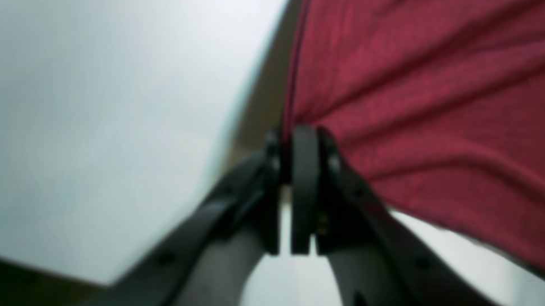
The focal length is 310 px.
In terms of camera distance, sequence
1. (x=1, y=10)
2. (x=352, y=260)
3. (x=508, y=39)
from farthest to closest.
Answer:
(x=508, y=39) → (x=1, y=10) → (x=352, y=260)

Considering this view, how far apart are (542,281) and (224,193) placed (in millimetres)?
262

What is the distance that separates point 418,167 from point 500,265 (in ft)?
0.347

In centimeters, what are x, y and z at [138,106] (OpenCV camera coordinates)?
(-5.7, -2.0, 13.7)

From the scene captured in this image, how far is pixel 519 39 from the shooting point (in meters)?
0.179

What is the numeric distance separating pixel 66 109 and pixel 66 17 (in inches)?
1.45

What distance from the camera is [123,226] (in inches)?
5.31

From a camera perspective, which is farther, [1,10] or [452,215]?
[452,215]

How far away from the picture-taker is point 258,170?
3.81 inches

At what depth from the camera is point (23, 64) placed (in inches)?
4.89

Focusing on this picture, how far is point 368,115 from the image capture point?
153 mm

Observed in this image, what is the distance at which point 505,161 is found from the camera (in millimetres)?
186

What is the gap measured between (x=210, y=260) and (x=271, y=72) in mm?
109

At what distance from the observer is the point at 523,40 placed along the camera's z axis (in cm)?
18.0

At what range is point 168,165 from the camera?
14.1 centimetres

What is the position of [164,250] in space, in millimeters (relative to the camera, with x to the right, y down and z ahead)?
(-23, 21, 67)

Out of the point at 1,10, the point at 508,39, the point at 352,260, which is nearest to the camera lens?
the point at 352,260

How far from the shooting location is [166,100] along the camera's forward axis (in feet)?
0.461

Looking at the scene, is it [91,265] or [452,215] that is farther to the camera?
[452,215]

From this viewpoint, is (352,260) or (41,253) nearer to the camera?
(352,260)

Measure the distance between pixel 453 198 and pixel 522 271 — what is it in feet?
0.302

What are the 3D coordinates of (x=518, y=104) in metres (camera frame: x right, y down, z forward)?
(0.160, -0.032, 0.188)

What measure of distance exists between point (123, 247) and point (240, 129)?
0.239 ft
